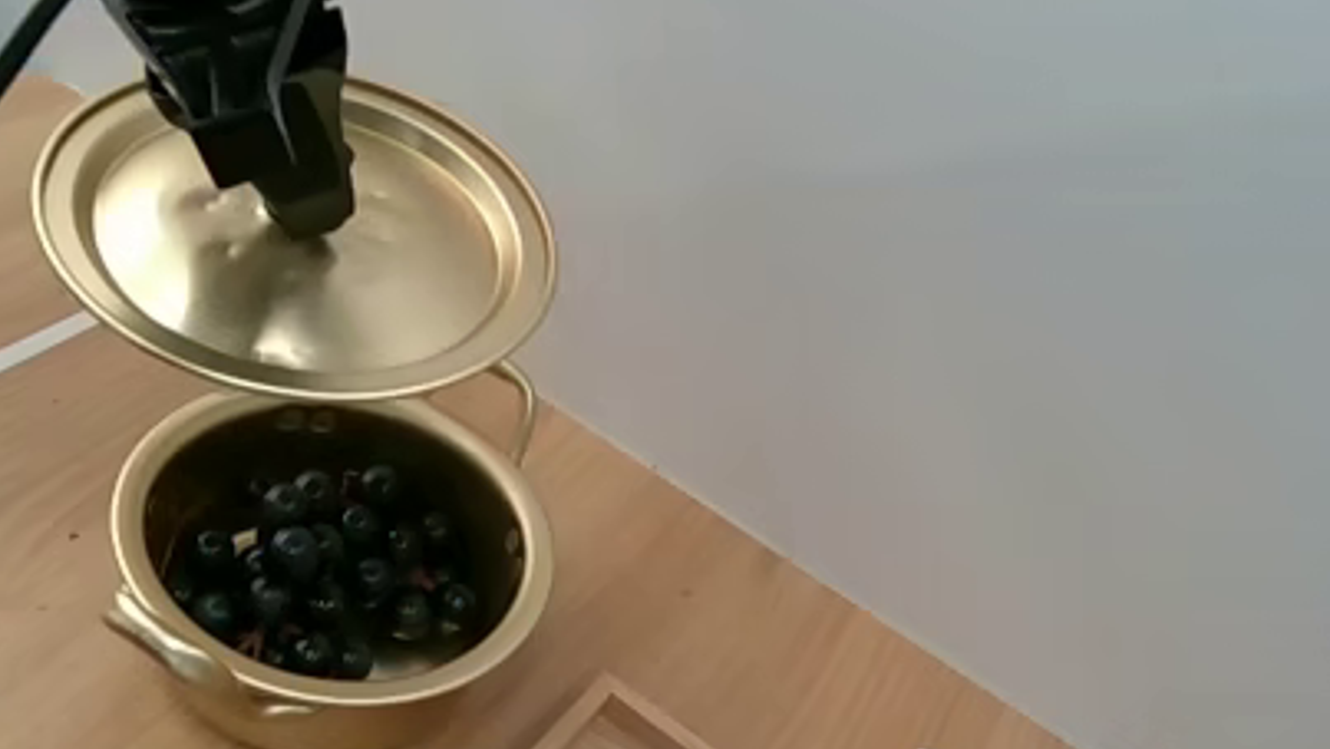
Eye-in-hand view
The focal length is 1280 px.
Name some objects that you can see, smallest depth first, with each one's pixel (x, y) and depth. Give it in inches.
- dark blueberry: [295, 552], 19.0 in
- dark blueberry: [216, 612], 19.0 in
- dark blueberry: [315, 654], 19.1 in
- dark blueberry: [282, 503], 19.4 in
- dark blueberry: [216, 552], 19.4 in
- dark blueberry: [374, 579], 20.1 in
- dark blueberry: [361, 526], 20.2 in
- dark blueberry: [410, 615], 20.6 in
- dark blueberry: [404, 546], 20.7 in
- dark blueberry: [457, 602], 20.9 in

